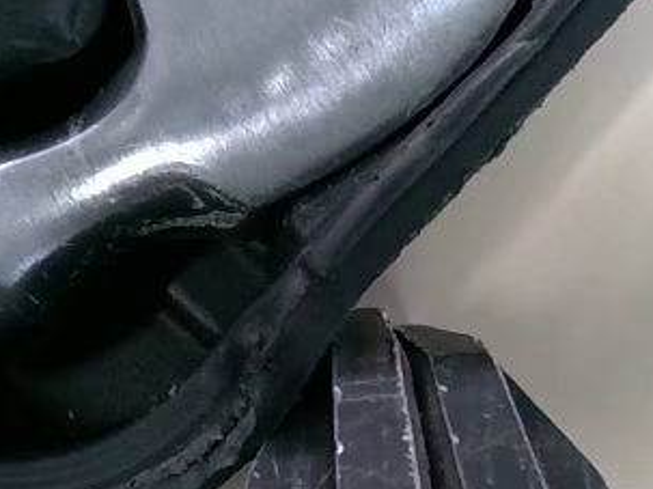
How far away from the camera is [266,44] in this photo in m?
0.083

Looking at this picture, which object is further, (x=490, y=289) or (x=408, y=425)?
(x=490, y=289)

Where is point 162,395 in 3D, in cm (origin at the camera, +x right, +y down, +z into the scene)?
(-1.7, 1.6, 8.7)

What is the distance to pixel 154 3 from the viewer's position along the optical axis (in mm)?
82

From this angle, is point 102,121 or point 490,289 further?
point 490,289

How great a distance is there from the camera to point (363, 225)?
0.081 metres

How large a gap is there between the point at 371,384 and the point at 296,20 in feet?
0.115

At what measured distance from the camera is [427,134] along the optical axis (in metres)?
0.081

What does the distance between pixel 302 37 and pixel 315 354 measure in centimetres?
3.0

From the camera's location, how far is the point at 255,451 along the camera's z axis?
77 millimetres

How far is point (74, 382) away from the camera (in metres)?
0.088

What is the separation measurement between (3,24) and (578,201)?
0.228ft

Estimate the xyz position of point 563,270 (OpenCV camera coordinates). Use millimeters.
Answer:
(30, 3, 107)

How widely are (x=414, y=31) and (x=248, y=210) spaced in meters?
0.022

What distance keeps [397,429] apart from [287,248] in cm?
2.1

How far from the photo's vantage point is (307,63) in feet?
0.267

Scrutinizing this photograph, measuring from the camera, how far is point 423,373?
0.083 m

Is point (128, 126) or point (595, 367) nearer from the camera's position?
point (128, 126)

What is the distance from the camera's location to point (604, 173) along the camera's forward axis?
0.110 metres

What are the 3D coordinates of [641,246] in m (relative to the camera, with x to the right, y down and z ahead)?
(0.039, 0.000, 0.107)
